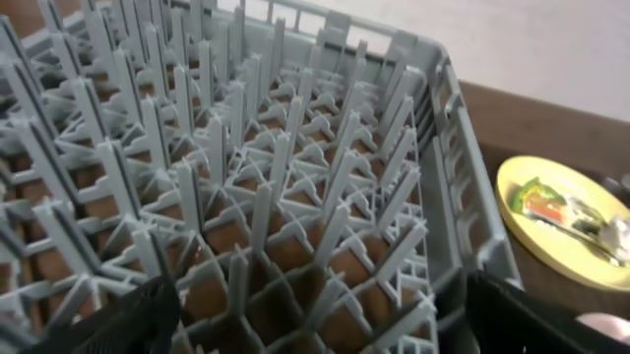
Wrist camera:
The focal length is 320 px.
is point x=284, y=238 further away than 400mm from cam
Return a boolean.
False
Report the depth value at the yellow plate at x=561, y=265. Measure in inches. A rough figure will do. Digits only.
13
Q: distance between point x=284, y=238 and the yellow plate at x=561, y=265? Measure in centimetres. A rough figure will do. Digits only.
28
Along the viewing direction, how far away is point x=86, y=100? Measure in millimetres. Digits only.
245
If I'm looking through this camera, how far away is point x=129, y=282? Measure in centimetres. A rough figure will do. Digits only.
22
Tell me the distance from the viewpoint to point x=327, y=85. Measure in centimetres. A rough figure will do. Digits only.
46
